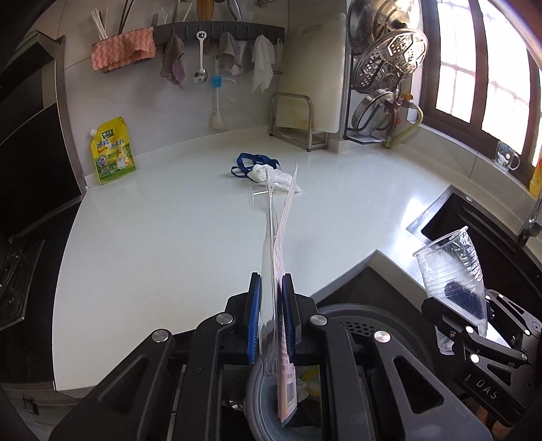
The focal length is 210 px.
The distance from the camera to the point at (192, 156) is 567 mm.
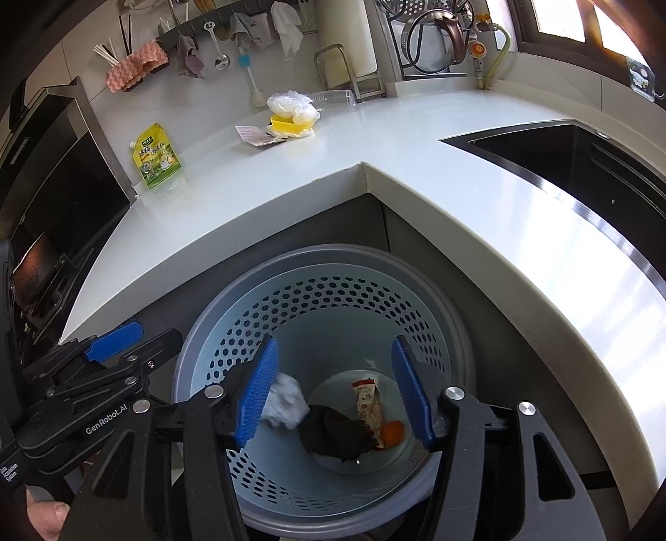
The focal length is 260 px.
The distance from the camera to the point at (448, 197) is 161 mm.
